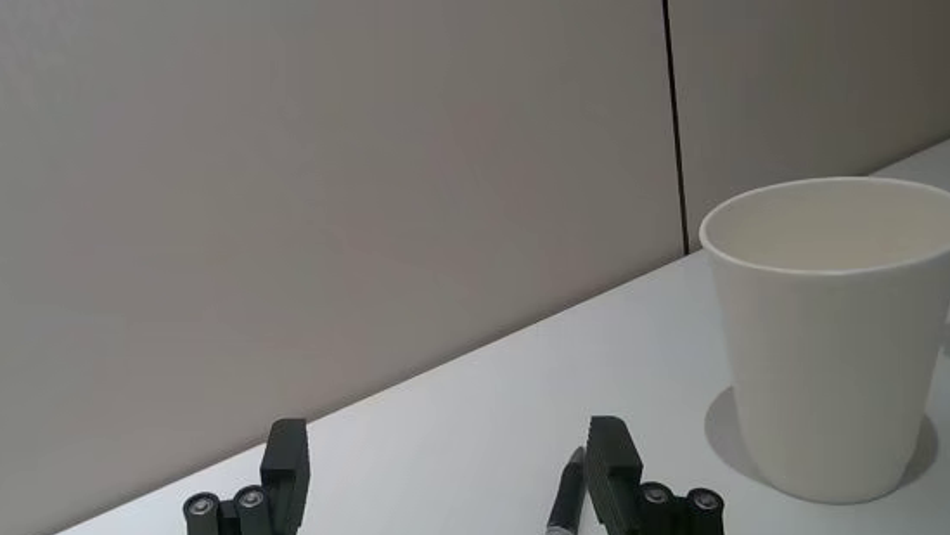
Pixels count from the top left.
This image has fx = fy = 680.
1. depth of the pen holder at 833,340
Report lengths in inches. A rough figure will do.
9 in
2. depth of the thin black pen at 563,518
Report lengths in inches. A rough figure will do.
12 in
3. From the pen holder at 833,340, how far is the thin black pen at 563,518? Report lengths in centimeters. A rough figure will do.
13 cm
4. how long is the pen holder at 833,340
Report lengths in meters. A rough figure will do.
0.13 m
